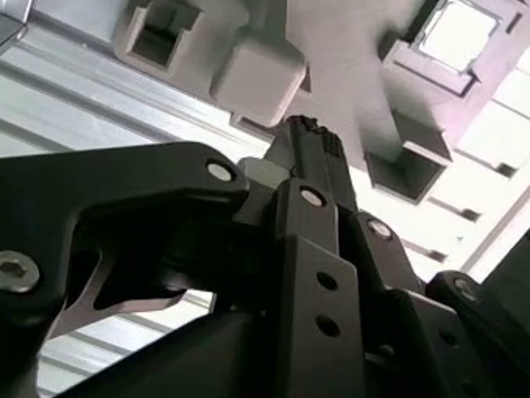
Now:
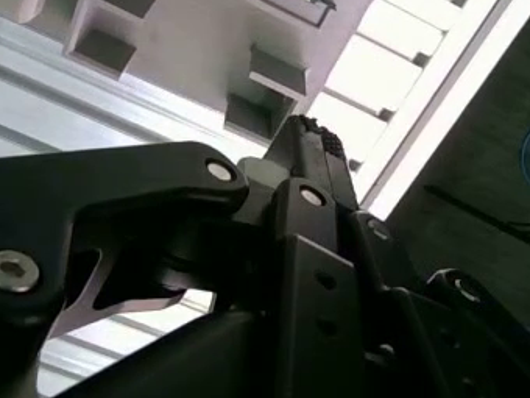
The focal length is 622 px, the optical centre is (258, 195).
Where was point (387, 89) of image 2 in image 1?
[513, 149]
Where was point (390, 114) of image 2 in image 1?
[512, 171]
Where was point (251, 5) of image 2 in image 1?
[402, 77]
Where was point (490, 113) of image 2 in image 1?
hidden
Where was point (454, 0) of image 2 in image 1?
out of view
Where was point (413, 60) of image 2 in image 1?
out of view
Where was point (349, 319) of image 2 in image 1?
on the gripper
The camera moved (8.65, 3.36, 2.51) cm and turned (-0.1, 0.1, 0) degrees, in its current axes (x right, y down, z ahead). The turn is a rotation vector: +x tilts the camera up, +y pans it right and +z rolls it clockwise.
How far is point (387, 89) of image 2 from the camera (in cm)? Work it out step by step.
Match in image 1: (513, 149)
Lens distortion: small
With the camera's turn undone = (513, 149) rotated by (0.1, -0.1, 0) degrees = (512, 148)
Disparity in x = 512 - 387 = 125 px
Pixels from centre = 512 - 258 = 254 px
Depth = (focal length * move right - pixels from centre * move ahead) / disparity = (622 * 8.65 - 254 * 2.51) / 125 = (5380.3 - 637.54) / 125 = 4742.76 / 125 = 37.9 cm
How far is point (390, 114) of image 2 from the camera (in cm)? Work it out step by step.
Match in image 1: (512, 171)
Lens distortion: small
With the camera's turn undone = (512, 171) rotated by (0.1, -0.1, 0) degrees = (511, 170)
Disparity in x = 511 - 390 = 121 px
Pixels from centre = 511 - 258 = 253 px
Depth = (focal length * move right - pixels from centre * move ahead) / disparity = (622 * 8.65 - 253 * 2.51) / 121 = (5380.3 - 635.03) / 121 = 4745.27 / 121 = 39.2 cm
